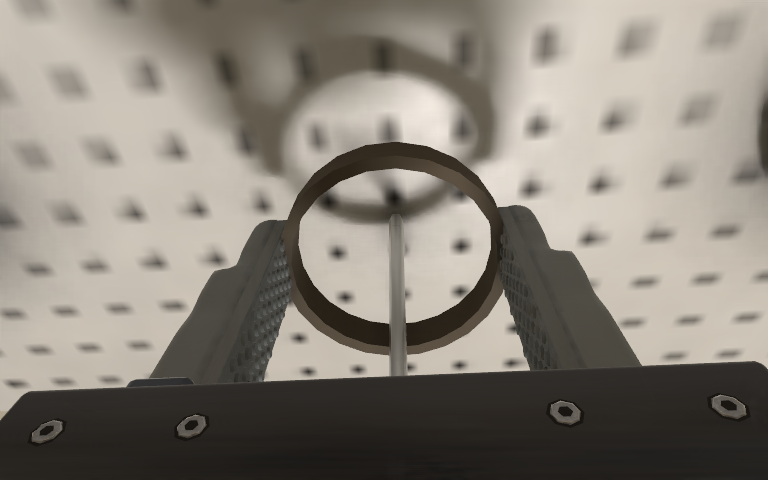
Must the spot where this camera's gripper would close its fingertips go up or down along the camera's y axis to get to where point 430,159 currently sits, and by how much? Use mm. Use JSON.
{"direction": "up", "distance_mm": 22}

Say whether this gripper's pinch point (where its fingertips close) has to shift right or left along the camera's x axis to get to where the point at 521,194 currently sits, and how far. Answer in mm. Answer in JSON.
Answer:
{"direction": "right", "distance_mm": 48}

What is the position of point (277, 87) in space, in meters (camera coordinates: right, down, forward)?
(-0.035, -0.049, 0.168)

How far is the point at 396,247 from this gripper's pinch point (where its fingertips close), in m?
0.012

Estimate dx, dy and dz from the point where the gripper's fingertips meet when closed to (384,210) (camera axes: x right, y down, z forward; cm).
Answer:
(-0.3, -1.2, 3.3)

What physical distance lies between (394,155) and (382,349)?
0.066 m

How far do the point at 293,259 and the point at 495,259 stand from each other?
0.201 feet

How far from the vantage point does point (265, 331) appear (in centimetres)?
13.0

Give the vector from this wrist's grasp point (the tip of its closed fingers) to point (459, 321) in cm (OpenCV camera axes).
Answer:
(2.1, 2.6, 0.3)

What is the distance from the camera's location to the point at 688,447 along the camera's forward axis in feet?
0.204

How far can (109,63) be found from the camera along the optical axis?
164 mm

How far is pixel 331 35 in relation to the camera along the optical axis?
157 mm

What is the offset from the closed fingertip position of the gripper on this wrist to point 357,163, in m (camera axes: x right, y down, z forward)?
(-0.010, -0.021, -0.024)

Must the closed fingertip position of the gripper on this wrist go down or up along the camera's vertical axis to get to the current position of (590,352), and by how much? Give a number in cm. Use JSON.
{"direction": "down", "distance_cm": 2.1}

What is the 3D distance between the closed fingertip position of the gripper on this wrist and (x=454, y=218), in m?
0.043

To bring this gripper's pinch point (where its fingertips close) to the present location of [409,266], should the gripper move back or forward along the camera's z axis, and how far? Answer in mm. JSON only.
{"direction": "forward", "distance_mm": 50}

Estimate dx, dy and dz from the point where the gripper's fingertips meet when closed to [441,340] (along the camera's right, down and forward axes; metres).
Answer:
(0.016, 0.032, 0.003)

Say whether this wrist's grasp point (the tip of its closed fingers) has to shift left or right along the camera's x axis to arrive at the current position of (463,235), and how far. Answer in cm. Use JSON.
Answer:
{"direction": "right", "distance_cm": 2.8}

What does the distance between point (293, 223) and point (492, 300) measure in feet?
0.212

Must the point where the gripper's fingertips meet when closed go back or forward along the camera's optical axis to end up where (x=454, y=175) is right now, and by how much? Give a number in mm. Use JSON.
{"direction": "back", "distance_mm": 24}
